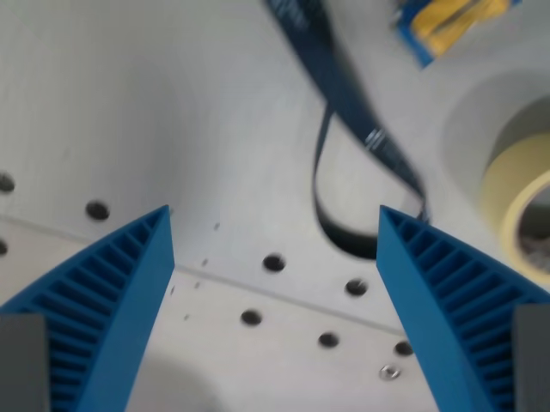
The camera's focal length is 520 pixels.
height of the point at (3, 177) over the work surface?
0 millimetres.
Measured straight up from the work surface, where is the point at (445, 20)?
30 millimetres.
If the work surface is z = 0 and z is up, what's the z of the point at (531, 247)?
19 millimetres.
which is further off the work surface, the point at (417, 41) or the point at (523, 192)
The point at (523, 192).
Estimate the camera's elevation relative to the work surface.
339 millimetres.
